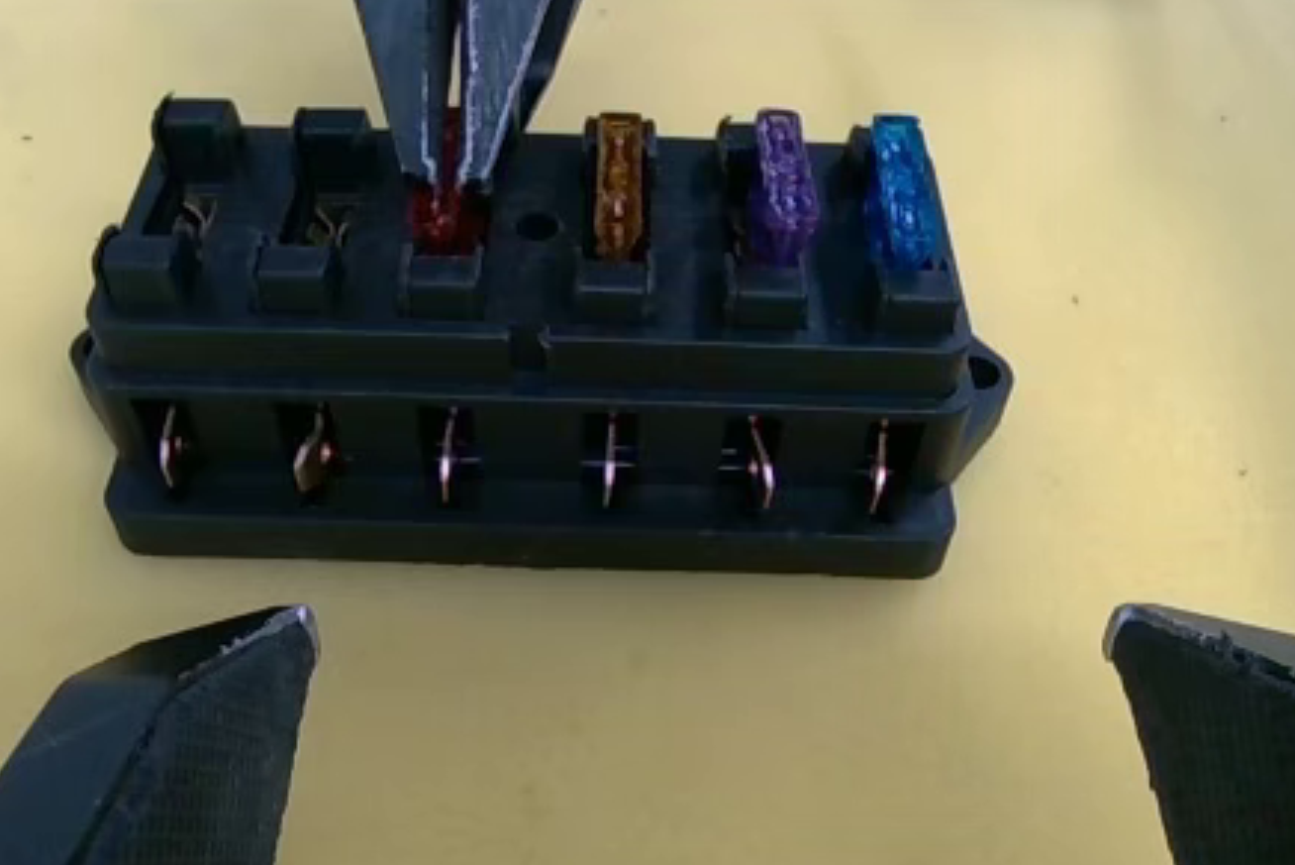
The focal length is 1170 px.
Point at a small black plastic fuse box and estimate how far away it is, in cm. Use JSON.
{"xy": [310, 384], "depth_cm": 12.3}
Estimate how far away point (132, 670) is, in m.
0.08
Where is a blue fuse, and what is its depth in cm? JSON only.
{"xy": [904, 215], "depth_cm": 12.3}
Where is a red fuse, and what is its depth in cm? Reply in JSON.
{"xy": [619, 132], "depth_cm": 12.7}
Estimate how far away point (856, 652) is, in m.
0.13
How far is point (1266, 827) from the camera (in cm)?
7.8
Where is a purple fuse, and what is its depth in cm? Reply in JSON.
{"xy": [785, 206], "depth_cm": 11.9}
